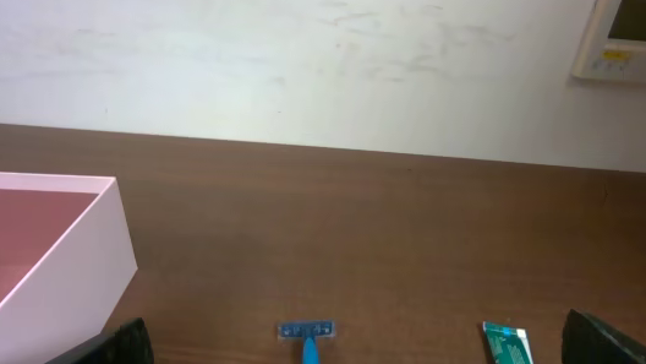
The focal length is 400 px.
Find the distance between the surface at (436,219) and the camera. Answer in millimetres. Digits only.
463
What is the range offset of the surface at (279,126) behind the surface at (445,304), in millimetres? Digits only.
286
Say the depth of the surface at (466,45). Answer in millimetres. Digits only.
555
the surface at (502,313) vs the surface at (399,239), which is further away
surface at (399,239)
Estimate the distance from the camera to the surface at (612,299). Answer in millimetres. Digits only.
354
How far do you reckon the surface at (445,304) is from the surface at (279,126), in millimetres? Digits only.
387
